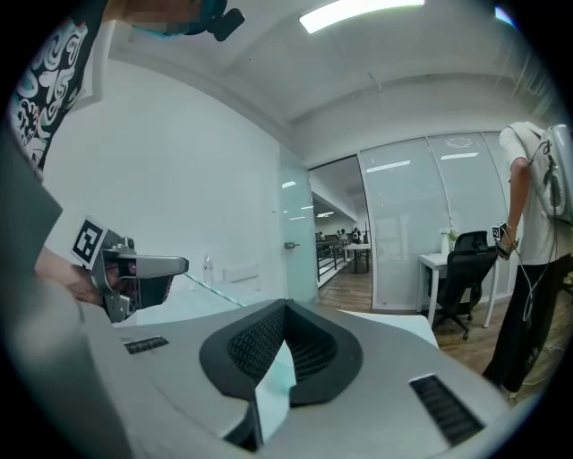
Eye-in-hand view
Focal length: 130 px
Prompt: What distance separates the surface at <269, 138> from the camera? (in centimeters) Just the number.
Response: 158.3

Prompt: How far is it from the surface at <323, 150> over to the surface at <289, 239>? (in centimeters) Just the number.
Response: 168.3

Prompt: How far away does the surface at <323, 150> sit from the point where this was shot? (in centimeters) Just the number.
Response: 211.6

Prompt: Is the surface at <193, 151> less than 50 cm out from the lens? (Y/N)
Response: N

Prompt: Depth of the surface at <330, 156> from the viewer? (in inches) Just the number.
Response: 80.6

